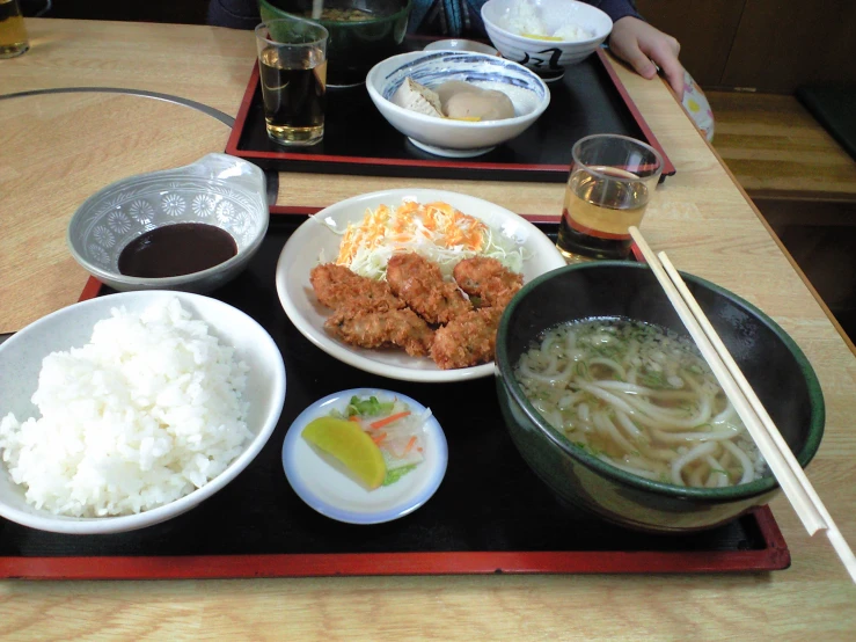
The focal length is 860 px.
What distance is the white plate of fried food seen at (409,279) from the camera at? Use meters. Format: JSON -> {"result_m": 0.576}
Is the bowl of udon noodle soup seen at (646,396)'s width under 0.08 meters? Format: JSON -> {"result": false}
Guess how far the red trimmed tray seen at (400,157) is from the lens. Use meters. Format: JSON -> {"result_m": 0.750}
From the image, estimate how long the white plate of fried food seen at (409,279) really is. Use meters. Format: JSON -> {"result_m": 0.197}
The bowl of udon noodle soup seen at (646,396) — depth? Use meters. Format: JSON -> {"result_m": 0.483}
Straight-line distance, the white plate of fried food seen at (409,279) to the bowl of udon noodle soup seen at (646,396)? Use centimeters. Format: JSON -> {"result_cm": 17.9}
